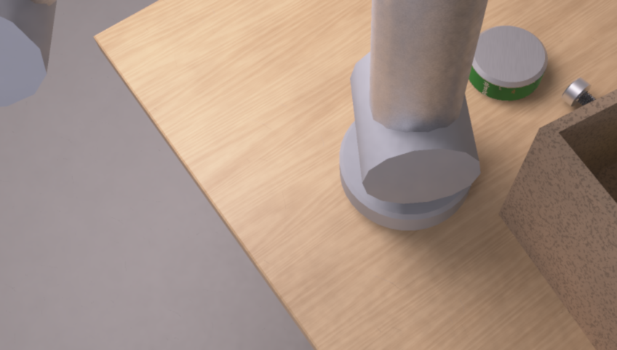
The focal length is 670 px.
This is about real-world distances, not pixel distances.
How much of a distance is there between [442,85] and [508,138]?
0.250m

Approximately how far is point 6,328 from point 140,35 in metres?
1.001

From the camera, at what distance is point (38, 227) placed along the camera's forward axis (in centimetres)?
164.9

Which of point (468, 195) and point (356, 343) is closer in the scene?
point (356, 343)

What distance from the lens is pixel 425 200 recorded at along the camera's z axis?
65.3cm

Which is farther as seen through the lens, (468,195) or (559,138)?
(468,195)

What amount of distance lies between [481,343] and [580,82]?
0.997ft

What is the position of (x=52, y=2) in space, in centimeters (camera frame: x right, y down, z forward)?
(-15.2, -10.2, 39.9)

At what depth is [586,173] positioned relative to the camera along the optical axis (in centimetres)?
52.2

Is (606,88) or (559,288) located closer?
(559,288)

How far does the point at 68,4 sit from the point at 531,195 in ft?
5.644

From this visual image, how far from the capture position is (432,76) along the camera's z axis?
0.500 m

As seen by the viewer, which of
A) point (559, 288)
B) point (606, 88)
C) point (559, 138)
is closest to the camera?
point (559, 138)

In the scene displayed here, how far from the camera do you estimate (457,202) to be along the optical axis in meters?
0.669

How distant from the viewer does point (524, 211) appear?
63.5 centimetres

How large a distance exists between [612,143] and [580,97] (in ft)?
0.343

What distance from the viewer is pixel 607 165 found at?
2.305 ft

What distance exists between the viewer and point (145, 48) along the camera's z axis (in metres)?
0.819

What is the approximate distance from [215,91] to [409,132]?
0.964 feet

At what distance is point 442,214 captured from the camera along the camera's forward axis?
66.7 cm

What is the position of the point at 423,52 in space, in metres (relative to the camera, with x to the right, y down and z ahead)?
(0.081, -0.087, 0.476)

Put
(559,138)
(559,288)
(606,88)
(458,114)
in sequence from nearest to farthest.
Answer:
1. (559,138)
2. (458,114)
3. (559,288)
4. (606,88)

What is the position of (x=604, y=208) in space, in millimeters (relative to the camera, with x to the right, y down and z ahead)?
(224, 26, 508)
